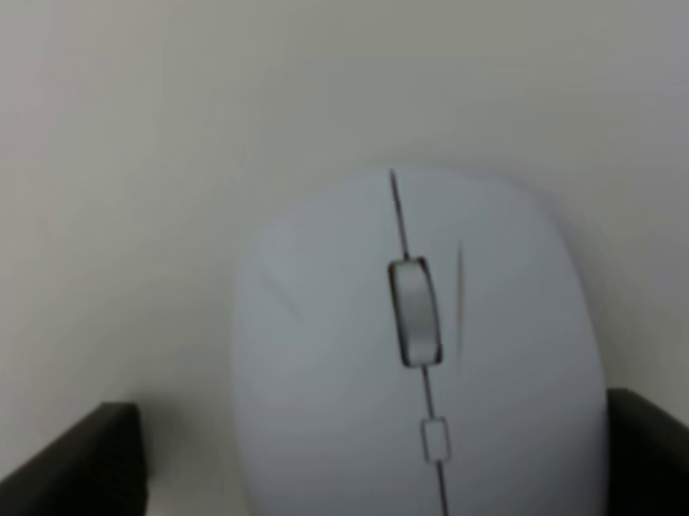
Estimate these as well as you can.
Need depth of the point at 104,204 from the camera.
A. 11.6cm
B. 25.1cm
Answer: A
Estimate the distance between the camera and the white mouse at 418,356.
A. 9.8cm
B. 6.8cm
Answer: A
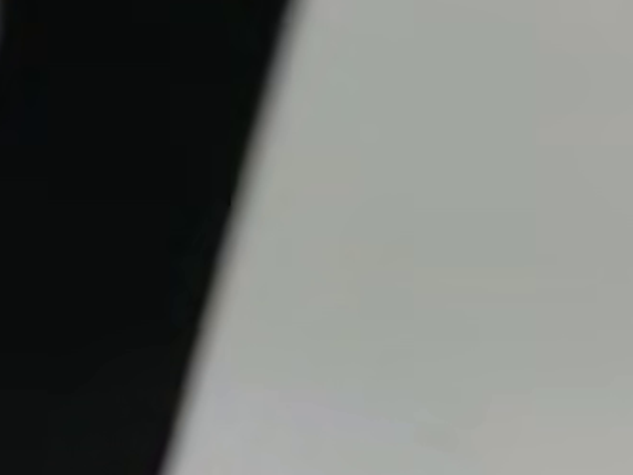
Need depth of the point at 298,273 from the camera.
A. 14.9cm
B. 71.3cm
C. 32.5cm
D. 156.1cm
Answer: C
Estimate the distance between the camera and the point at 27,205.
A. 18.4cm
B. 31.8cm
Answer: B
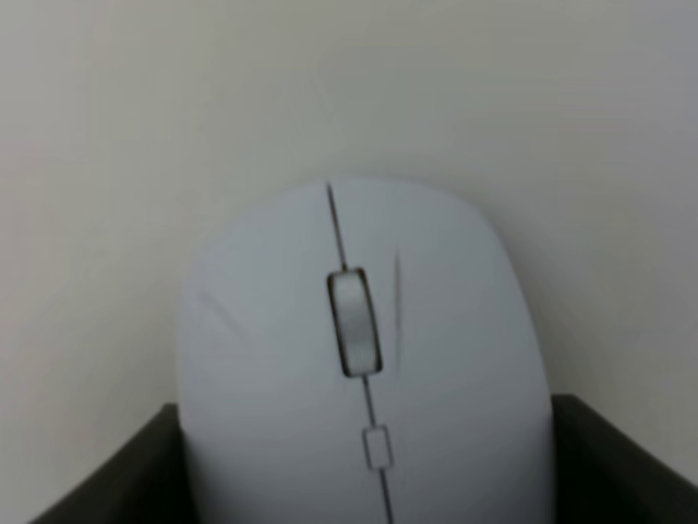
Need depth of the point at 201,221 from the camera.
A. 8.2cm
B. 12.2cm
Answer: B
Estimate the distance between the camera and the point at 654,98.
A. 54.3cm
B. 112.4cm
C. 26.3cm
D. 12.7cm
Answer: D
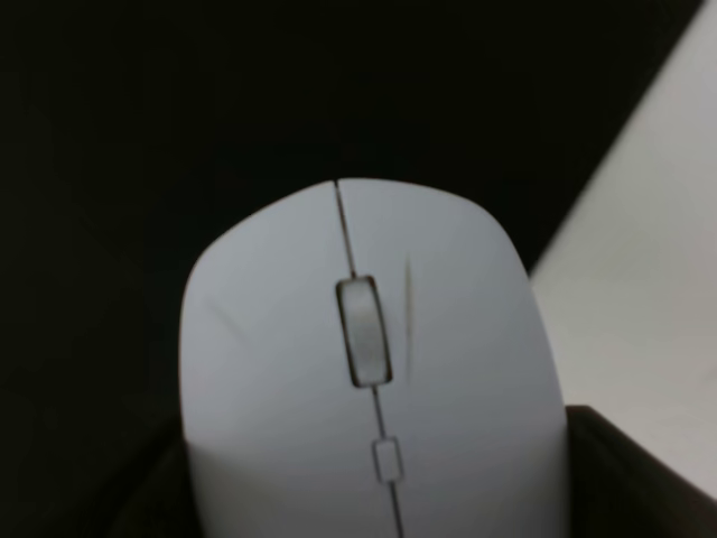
Need depth of the point at 14,438 from the camera.
A. 23.6cm
B. 10.9cm
C. 5.1cm
Answer: A
Estimate the distance between the camera and the point at 189,183.
A. 8.1cm
B. 21.5cm
C. 35.1cm
D. 13.2cm
Answer: B
